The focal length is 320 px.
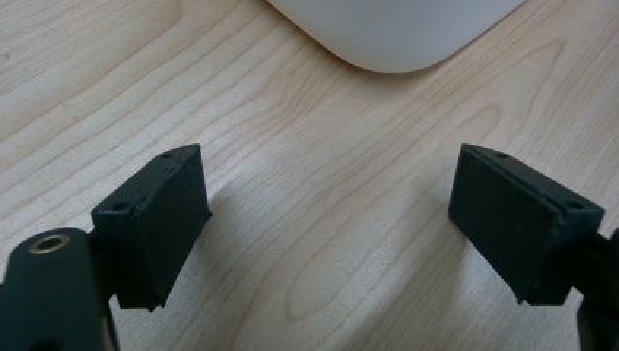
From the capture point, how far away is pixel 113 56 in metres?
0.127

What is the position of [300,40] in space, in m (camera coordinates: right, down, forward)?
(-0.003, -0.056, 0.132)

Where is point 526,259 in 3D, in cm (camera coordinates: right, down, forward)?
(4.5, 1.7, 6.4)

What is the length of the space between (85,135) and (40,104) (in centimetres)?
2.4

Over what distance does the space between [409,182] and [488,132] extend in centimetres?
3.8

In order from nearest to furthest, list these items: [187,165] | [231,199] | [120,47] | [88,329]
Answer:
[88,329] → [187,165] → [231,199] → [120,47]

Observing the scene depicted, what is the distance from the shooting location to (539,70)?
0.422 ft

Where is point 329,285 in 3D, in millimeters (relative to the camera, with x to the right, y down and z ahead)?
(6, 33, 93)

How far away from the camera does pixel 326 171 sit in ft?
0.355

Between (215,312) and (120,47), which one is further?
(120,47)

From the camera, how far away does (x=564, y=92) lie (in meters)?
0.124

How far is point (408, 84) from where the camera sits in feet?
0.408

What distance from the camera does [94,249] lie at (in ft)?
0.206

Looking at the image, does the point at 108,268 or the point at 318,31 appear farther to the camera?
the point at 318,31

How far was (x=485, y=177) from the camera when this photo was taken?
75mm

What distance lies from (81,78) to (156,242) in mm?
95

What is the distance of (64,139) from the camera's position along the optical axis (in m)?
0.111

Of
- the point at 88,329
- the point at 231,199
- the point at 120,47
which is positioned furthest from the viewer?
the point at 120,47

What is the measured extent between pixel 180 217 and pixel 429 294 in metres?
0.073

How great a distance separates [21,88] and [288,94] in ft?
0.335

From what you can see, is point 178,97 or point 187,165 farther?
point 178,97

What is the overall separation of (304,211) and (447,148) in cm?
5.6

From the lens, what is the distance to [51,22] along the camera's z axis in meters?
0.134
